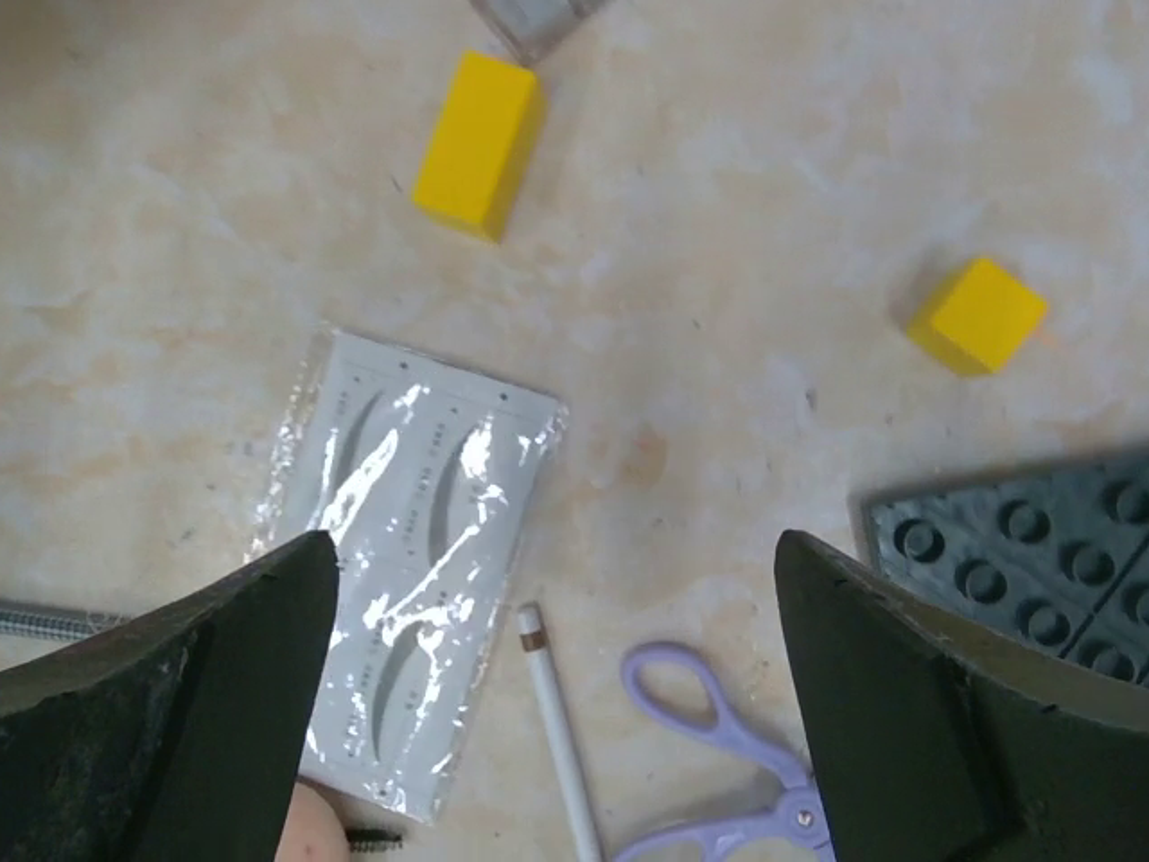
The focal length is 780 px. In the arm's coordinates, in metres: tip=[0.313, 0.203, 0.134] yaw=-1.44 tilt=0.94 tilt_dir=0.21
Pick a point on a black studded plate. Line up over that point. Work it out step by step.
Black studded plate: at (1139, 561)
Going straight down, the gripper lands at: (600, 519)
Offset right in the image ~ 0.167 m
Offset up in the image ~ -0.012 m
Image right, in the arm's axes = (cos(yaw), sin(yaw)) = (cos(-1.44), sin(-1.44)) = (0.130, -0.991)
Image up, in the arm's axes = (-sin(yaw), cos(yaw)) = (0.991, 0.130)
Move = offset right * image right + offset up * image up = 0.167 * (0.130, -0.991) + (-0.012) * (0.991, 0.130) = (0.010, -0.167) m
Goal = tip + move = (0.313, 0.203) + (0.010, -0.167) = (0.323, 0.036) m
Length of the move = sqrt(0.010**2 + (-0.167)**2) = 0.167 m
Already lined up (within 0.02 m)? 0.167 >= 0.02, so no
